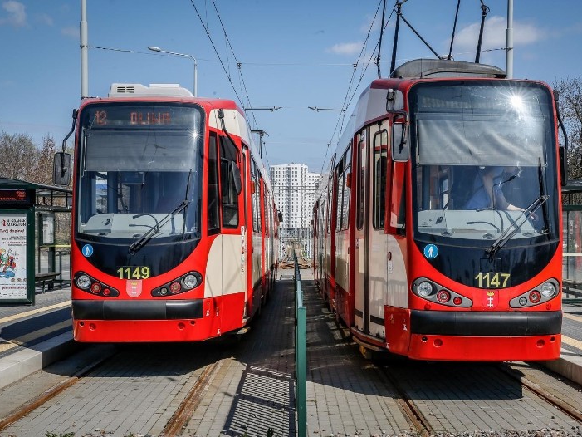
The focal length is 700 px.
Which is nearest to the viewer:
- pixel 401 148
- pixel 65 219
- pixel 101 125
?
pixel 401 148

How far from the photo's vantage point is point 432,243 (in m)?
7.82

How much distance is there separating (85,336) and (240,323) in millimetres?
2323

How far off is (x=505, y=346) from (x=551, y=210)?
65.2 inches

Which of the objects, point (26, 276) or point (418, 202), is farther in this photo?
point (26, 276)

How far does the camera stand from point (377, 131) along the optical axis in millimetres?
8943

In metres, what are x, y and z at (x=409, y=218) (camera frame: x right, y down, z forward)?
(1.35, 0.00, 7.95)

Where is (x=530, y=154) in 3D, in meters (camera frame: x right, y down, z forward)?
(2.80, -0.74, 8.10)

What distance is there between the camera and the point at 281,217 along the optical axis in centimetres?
2793

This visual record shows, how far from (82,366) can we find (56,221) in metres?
11.5

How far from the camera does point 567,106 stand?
134 ft

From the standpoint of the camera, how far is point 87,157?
374 inches

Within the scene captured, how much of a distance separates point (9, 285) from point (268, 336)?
7.02 metres

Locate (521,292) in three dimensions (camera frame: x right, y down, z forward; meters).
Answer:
(2.58, 0.83, 7.76)

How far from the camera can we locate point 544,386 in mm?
8726

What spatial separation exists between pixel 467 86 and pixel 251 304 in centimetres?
526

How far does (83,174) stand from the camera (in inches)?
371

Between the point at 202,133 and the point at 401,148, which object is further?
the point at 202,133

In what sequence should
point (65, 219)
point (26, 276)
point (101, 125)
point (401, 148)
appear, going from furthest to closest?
point (65, 219), point (26, 276), point (101, 125), point (401, 148)

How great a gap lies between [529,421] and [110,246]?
5.48 metres

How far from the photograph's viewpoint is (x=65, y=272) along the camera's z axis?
1189 inches

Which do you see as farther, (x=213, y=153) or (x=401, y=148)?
(x=213, y=153)

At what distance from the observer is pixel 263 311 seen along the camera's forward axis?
1785 centimetres
